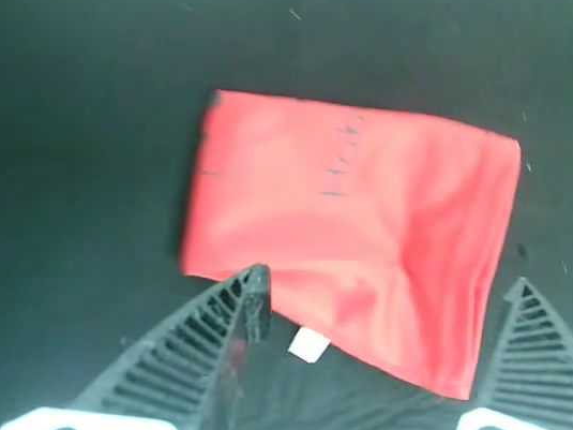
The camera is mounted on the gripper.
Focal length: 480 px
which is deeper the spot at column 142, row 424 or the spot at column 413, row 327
the spot at column 413, row 327
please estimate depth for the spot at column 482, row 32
326 mm
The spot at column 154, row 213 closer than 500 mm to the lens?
yes
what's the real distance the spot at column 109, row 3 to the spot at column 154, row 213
135 mm
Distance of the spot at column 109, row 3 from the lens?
299 mm
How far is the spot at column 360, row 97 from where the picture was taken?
306 mm
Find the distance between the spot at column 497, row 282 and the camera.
291 mm
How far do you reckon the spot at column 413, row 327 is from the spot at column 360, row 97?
145 mm
